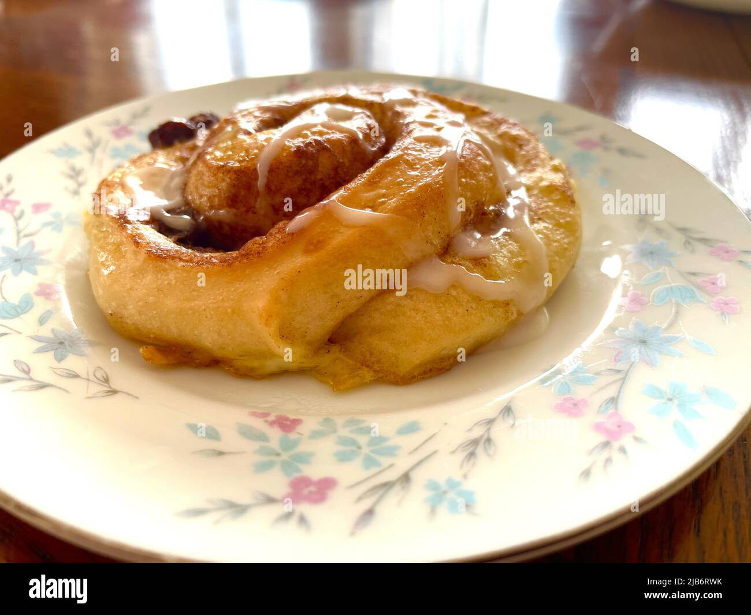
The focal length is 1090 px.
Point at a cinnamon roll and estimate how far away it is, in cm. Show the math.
Position in the image: (333, 235)
Edges: (93, 257), (577, 216)
Span in the image = √((577 − 93)² + (257 − 216)²) = 486 px
Real span ≈ 10.0 cm
Depth = focal length × real span ÷ span in the image = 1090 × 10.0 ÷ 486 = 22.4 cm
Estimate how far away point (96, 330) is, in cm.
22.5
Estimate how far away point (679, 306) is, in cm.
22.1
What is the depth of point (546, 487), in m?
0.18
